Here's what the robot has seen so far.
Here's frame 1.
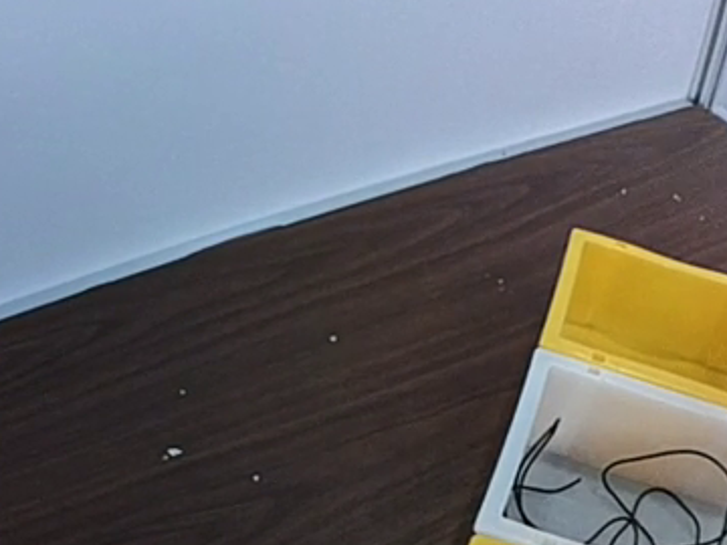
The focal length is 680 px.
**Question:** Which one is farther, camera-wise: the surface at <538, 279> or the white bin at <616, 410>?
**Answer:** The surface at <538, 279>

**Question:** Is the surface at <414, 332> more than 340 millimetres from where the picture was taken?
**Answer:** Yep

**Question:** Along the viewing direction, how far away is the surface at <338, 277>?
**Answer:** 526 millimetres

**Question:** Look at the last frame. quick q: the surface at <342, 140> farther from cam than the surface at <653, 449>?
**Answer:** Yep

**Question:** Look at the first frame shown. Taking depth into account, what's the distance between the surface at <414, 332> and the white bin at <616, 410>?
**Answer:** 166 millimetres

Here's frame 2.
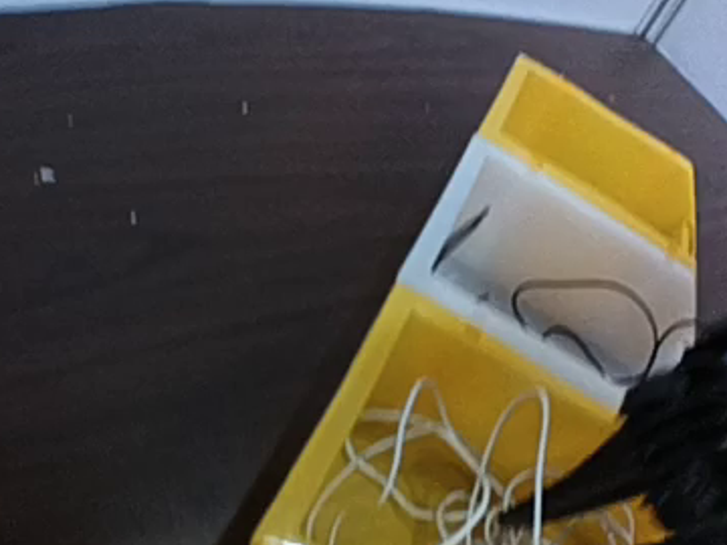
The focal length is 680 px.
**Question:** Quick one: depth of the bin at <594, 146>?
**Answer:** 437 millimetres

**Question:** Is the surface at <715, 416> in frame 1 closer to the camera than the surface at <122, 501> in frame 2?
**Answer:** Nope

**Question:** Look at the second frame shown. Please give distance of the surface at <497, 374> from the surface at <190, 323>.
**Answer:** 141 millimetres

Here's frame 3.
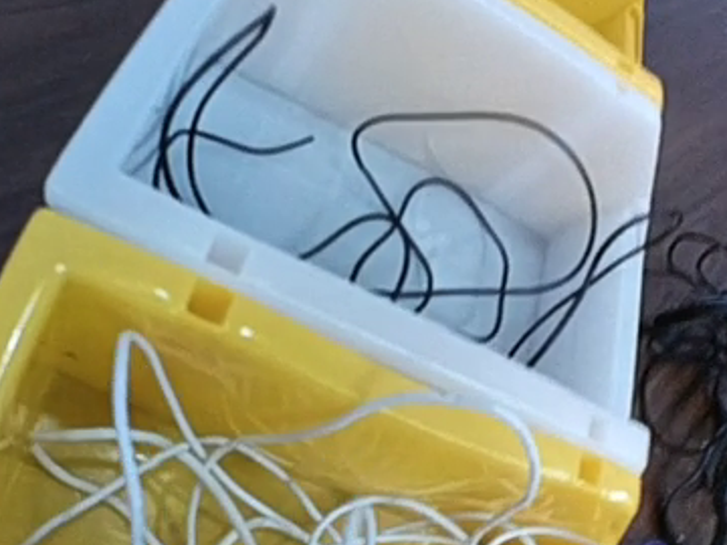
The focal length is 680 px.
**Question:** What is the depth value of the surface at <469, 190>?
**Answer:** 251 millimetres

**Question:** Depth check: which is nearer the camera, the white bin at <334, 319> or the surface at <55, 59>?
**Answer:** The white bin at <334, 319>

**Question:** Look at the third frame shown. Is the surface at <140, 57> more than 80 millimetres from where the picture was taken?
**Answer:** Yep

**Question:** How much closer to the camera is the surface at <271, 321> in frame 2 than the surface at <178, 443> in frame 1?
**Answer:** 83 millimetres

